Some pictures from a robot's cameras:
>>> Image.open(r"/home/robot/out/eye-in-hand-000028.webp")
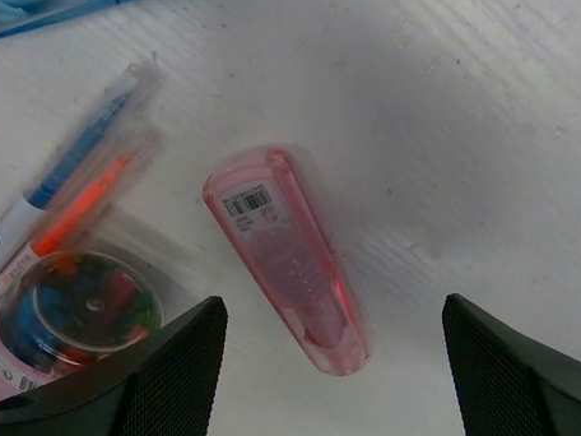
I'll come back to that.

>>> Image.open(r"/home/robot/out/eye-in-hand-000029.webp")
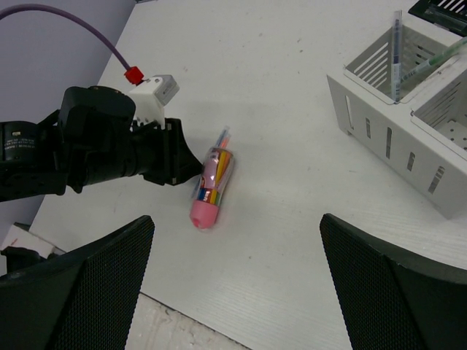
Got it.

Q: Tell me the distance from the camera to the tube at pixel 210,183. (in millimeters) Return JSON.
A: {"answer_mm": 459}
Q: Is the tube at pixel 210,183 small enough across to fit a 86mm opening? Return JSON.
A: {"answer": true}
